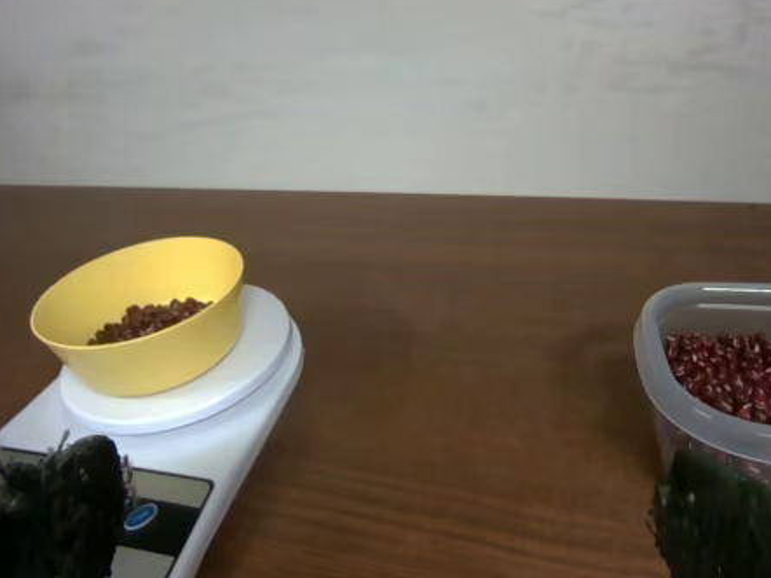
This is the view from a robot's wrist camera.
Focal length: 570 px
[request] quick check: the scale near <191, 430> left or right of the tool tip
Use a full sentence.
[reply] Compared with the jaws, the scale near <191, 430> is off to the left.
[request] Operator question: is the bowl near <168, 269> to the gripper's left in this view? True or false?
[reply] true
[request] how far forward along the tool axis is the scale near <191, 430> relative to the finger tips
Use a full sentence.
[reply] Counting only the direction the gripper points, the scale near <191, 430> is ahead of the jaw tips by 6.7 inches.
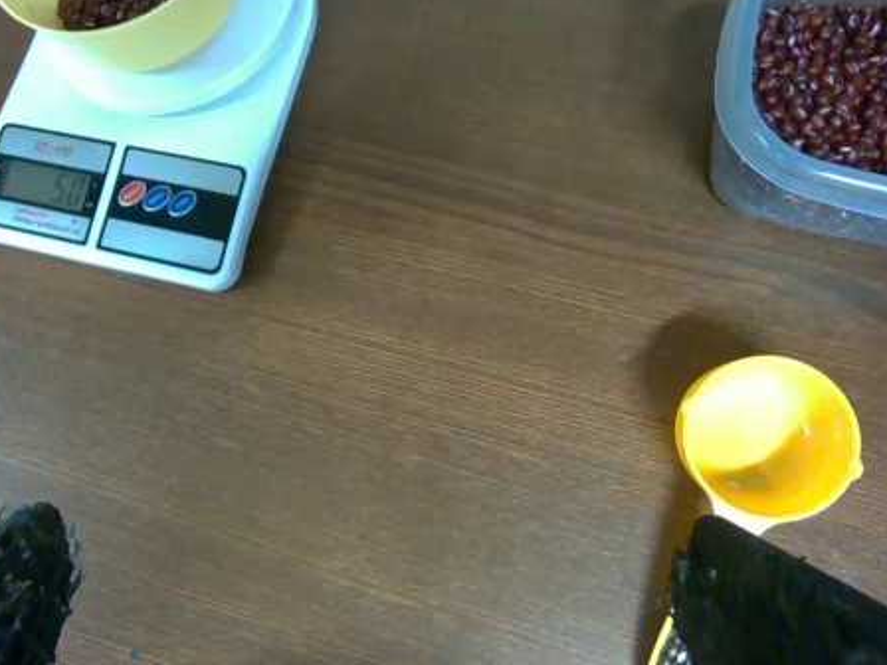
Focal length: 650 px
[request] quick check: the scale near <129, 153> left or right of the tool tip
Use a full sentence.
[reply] Compared with the jaws, the scale near <129, 153> is off to the left.
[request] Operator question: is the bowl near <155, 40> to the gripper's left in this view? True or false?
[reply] true
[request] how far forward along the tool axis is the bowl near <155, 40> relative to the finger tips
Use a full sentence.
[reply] Counting only the direction the gripper points, the bowl near <155, 40> is ahead of the jaw tips by 9.6 inches.
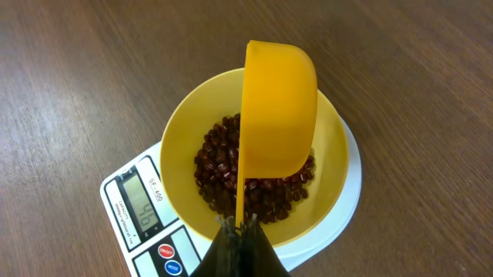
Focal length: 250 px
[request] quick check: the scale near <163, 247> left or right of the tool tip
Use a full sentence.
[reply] Compared with the jaws, the scale near <163, 247> is off to the left.
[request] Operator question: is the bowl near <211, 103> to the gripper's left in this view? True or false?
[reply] true
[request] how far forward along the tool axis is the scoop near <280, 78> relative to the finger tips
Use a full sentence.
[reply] Counting only the direction the gripper points, the scoop near <280, 78> is ahead of the jaw tips by 1.6 inches.
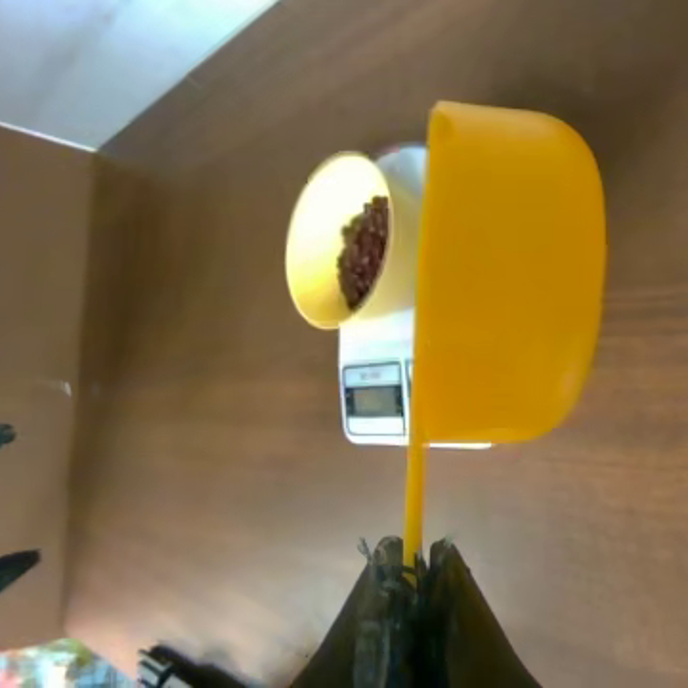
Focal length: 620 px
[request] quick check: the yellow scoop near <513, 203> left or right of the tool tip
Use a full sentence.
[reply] Compared with the jaws, the yellow scoop near <513, 203> is off to the right.
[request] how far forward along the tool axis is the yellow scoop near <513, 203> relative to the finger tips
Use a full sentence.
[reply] Counting only the direction the gripper points, the yellow scoop near <513, 203> is ahead of the jaw tips by 1.6 inches.
